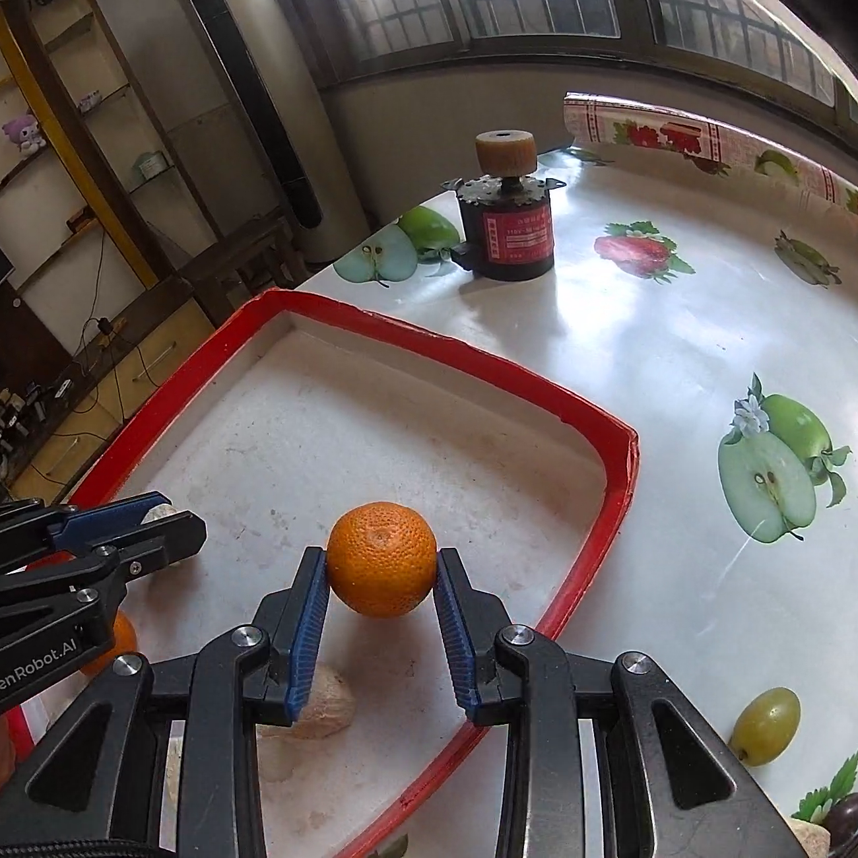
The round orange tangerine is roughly 3 cm across.
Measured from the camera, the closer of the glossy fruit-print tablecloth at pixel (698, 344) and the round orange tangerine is the round orange tangerine.
